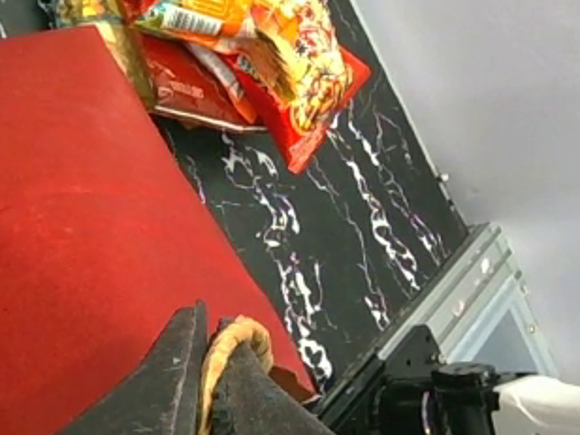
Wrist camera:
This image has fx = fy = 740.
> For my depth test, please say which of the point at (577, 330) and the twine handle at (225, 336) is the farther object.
the point at (577, 330)
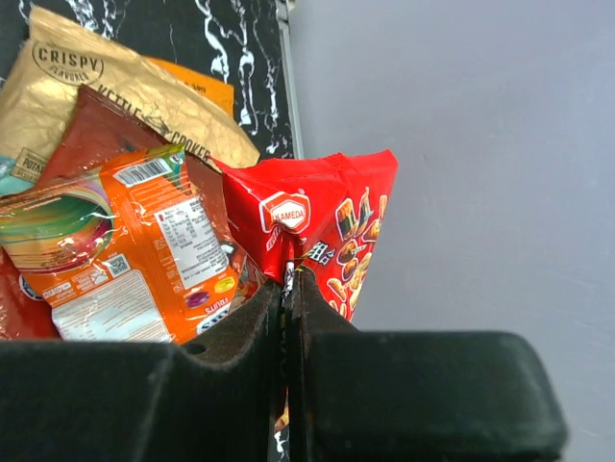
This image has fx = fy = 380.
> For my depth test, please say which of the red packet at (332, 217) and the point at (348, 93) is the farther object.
the point at (348, 93)
